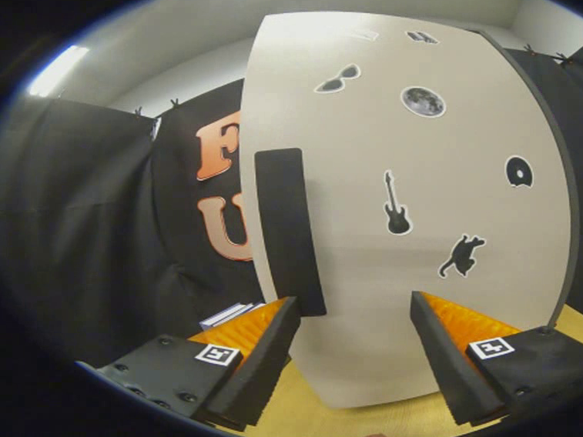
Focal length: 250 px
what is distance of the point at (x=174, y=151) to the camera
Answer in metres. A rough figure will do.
1.22 m.
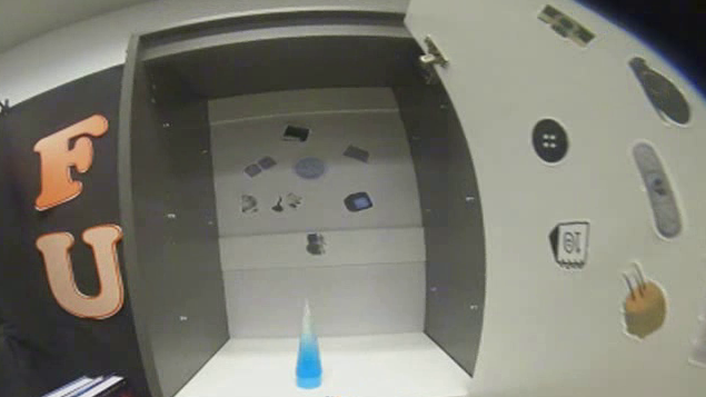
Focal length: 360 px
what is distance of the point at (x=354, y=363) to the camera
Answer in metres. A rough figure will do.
0.50 m.
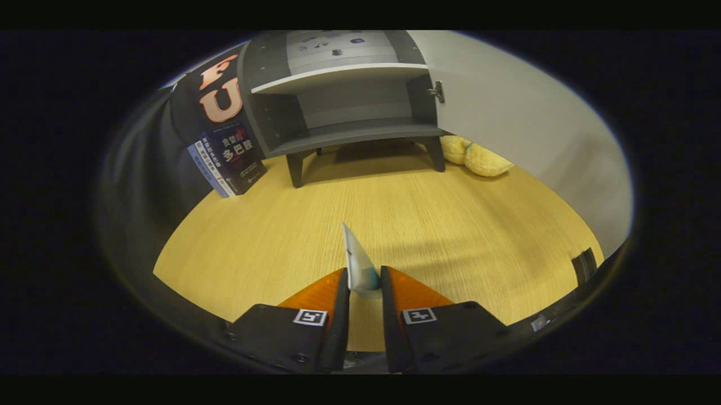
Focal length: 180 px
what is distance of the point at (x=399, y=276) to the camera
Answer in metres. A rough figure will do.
0.12 m.
